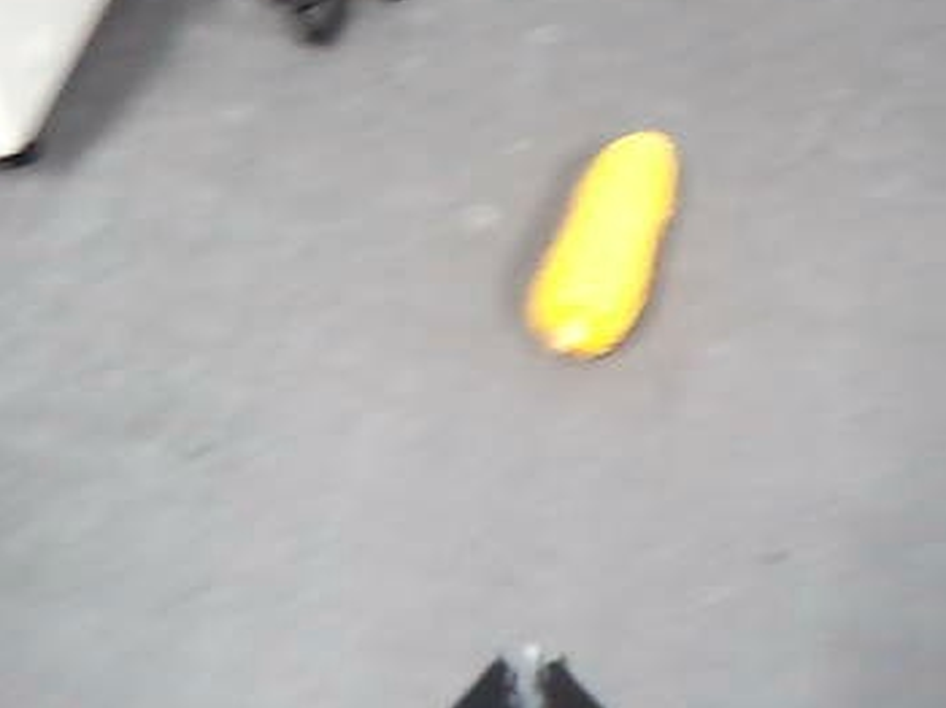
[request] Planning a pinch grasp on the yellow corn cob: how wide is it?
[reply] 0.047 m
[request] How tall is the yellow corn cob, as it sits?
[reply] 0.036 m
